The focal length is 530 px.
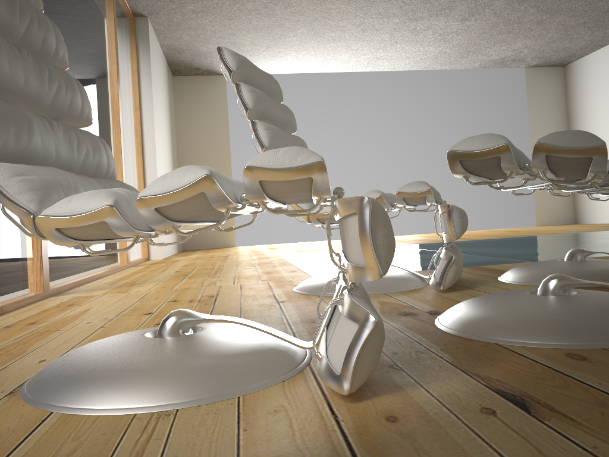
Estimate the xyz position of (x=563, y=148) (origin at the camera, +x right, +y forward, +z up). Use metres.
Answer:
(0.48, 0.98, 0.12)

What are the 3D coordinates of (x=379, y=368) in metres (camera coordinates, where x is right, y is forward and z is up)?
(0.13, 0.94, -0.28)

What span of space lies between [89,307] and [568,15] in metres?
6.13

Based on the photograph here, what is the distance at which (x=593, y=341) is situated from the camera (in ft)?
3.26

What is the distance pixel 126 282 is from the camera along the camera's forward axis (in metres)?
2.96

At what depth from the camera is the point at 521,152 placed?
1.35 m

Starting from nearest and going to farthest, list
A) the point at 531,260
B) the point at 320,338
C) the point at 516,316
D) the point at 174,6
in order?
the point at 320,338, the point at 516,316, the point at 531,260, the point at 174,6

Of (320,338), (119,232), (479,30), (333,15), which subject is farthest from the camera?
(479,30)

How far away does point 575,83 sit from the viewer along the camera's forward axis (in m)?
7.96

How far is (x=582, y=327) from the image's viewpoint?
1026mm

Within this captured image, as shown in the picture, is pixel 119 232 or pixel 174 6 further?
pixel 174 6

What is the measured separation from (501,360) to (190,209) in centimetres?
61

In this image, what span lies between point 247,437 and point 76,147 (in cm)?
73

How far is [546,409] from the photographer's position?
27.5 inches

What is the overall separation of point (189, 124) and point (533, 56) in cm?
500

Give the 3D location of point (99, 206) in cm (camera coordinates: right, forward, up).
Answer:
(-31, 79, 1)

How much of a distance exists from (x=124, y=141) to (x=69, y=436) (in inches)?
162

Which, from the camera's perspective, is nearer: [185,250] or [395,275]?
[395,275]

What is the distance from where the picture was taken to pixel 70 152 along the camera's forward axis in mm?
1079

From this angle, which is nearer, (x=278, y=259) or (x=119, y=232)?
(x=119, y=232)

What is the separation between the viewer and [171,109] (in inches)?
275

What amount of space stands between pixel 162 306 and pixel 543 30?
6.28 meters

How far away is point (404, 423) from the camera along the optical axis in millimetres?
680
